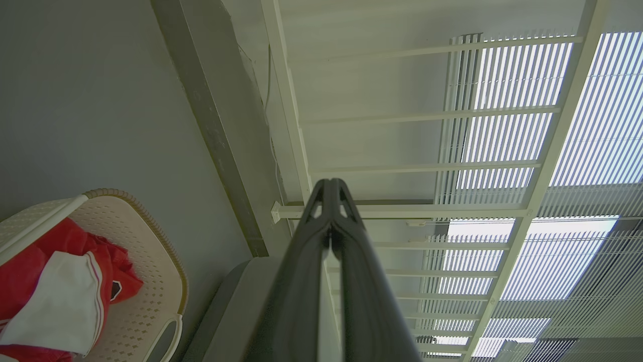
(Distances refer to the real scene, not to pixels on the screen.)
Please compute the straight-line distance between pixel (375, 156) and pixel (380, 134). Roughly is fine. Answer: Approx. 107 mm
Which one is deeper in the image, pixel (583, 219) or pixel (243, 307)? Answer: Pixel (583, 219)
Of pixel (504, 132) and pixel (380, 134), which one is farther from the camera? Answer: Pixel (380, 134)
depth from camera for pixel (396, 154)
Roughly is fine. Answer: Approx. 1092 mm
